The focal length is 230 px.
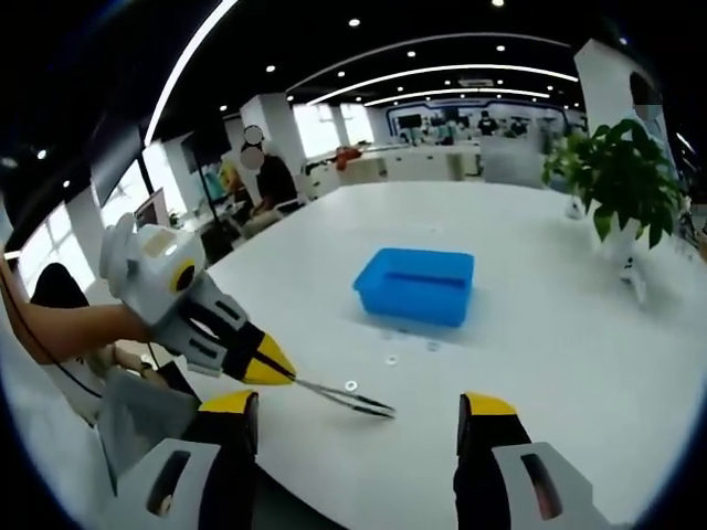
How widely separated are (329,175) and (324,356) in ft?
10.850

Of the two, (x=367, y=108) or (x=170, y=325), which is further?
(x=367, y=108)

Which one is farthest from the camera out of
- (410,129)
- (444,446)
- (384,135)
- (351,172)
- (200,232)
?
(384,135)

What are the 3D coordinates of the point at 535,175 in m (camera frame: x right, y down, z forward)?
(1.189, -0.710, 1.090)

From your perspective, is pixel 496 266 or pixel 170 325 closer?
pixel 170 325

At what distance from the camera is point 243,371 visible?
17.1cm

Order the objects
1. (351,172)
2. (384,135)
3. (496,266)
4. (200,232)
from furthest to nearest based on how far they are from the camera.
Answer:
1. (384,135)
2. (351,172)
3. (200,232)
4. (496,266)

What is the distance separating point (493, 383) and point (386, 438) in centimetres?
13.4

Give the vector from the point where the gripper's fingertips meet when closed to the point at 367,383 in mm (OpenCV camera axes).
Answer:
(9, 60, 134)

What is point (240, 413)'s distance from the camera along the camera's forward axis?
0.243 feet

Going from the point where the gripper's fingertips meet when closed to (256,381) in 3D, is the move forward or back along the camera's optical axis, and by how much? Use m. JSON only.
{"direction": "forward", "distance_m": 0.049}

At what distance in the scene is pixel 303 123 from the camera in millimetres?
4417

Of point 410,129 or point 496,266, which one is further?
point 410,129

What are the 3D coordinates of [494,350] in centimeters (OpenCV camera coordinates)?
(17.4, 8.7, 24.9)

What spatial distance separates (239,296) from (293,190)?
1.881 metres

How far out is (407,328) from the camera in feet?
1.047

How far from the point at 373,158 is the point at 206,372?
10.305 feet

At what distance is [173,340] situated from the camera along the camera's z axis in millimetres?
139

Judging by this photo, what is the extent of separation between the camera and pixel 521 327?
261 mm

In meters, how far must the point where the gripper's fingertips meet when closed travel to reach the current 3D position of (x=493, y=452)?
0.087

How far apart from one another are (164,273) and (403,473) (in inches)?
10.07

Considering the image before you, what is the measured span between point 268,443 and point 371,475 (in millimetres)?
123

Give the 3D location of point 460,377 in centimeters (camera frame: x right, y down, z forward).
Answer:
(12.0, 11.1, 23.6)

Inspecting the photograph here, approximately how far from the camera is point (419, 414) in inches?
8.37

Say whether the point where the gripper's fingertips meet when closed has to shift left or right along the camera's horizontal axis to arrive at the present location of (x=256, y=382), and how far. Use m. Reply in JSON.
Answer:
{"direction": "left", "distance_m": 0.090}

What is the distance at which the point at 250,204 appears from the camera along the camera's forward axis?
222.8 cm

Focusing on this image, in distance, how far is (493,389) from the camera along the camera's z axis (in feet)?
0.685
